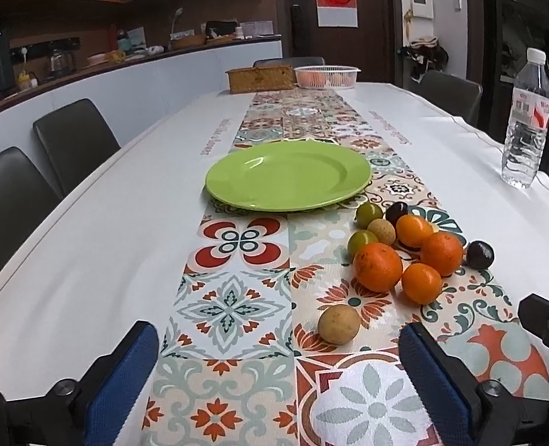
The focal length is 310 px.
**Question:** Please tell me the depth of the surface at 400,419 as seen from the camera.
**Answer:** 14.2cm

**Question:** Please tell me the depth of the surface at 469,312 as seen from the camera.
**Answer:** 20.0cm

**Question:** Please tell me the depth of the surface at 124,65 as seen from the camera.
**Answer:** 141.9cm

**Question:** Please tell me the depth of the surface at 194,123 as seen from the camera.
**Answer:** 76.7cm

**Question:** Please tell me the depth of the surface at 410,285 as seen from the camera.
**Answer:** 20.9cm

